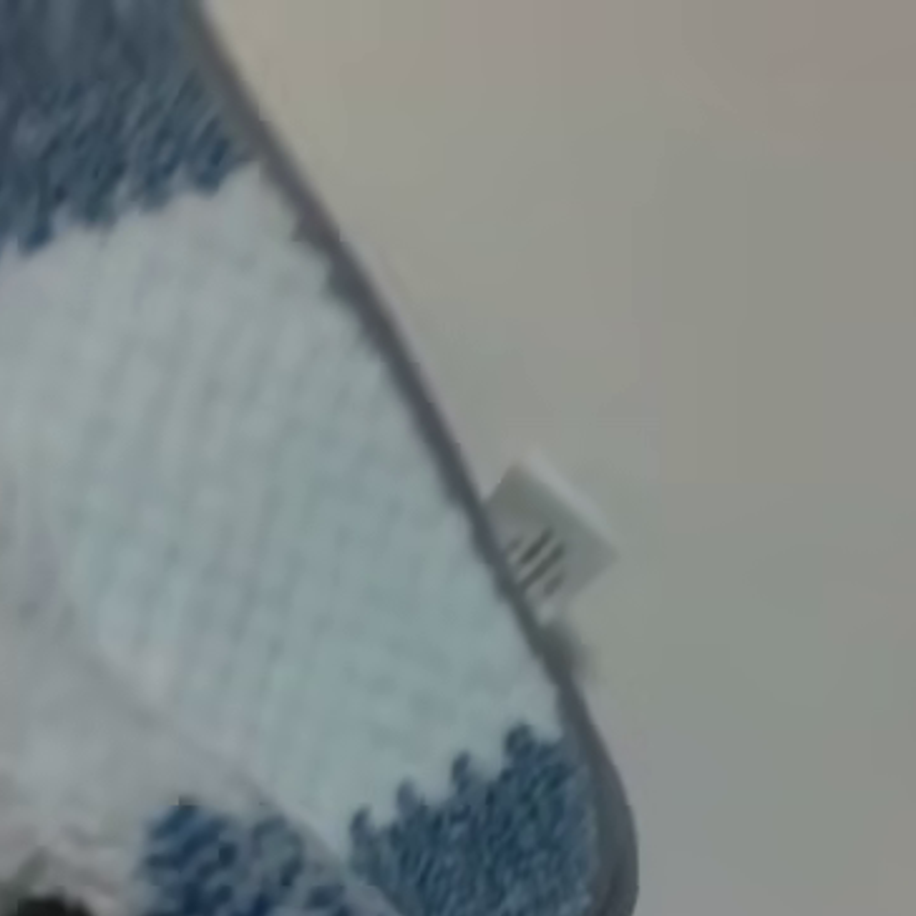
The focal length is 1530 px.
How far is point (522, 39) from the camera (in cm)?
24.0
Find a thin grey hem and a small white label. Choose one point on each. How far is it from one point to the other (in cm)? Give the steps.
Thin grey hem: pixel (426, 429), depth ≈ 21.7 cm
Small white label: pixel (544, 542), depth ≈ 22.1 cm
Difference in the image plane ≈ 2.3 cm
Depth difference = 22.1 - 21.7 = 0.4 cm
Distance = √(difference in the image plane² + depth difference²) = √(2.3² + 0.4²) = 2.3 cm
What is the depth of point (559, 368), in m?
0.237
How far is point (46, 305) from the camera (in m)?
0.200
